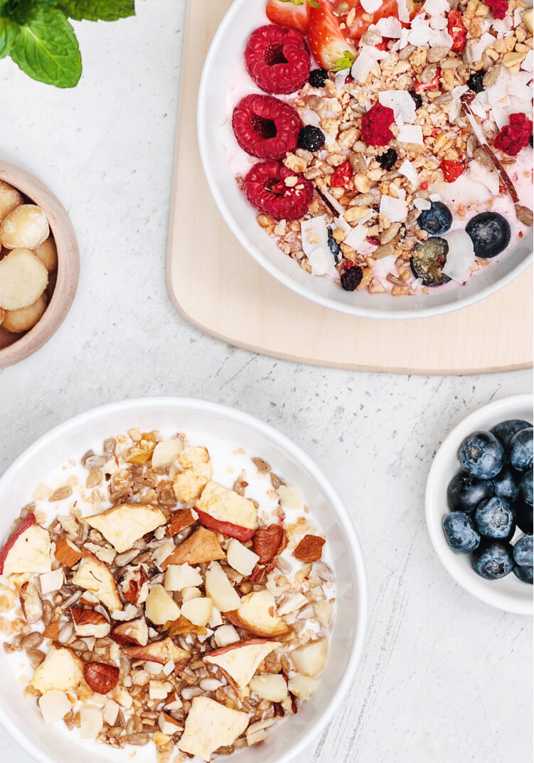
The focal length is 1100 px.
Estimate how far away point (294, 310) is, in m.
0.432
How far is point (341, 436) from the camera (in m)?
0.449
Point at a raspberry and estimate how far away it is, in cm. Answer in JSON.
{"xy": [278, 59], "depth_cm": 39.4}
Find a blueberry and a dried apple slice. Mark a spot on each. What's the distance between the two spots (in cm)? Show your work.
Blueberry: pixel (488, 233), depth ~ 39.0 cm
Dried apple slice: pixel (126, 523), depth ~ 42.0 cm
Difference in the image plane ~ 17.1 cm
Depth difference = 42.0 - 39.0 = 3.0 cm
Straight-line distance = sqrt(difference in the image plane**2 + depth difference**2) = sqrt(17.1**2 + 3.0**2) = 17.4 cm
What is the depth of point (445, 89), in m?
0.392
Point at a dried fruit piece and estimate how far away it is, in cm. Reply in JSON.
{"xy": [196, 550], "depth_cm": 42.2}
